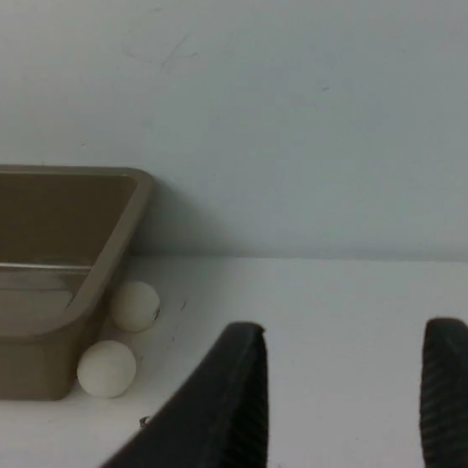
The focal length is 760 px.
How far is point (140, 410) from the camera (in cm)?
53.7
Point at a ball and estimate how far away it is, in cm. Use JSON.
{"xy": [106, 362], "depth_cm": 52.7}
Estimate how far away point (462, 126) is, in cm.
63.9
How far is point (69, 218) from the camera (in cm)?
66.9
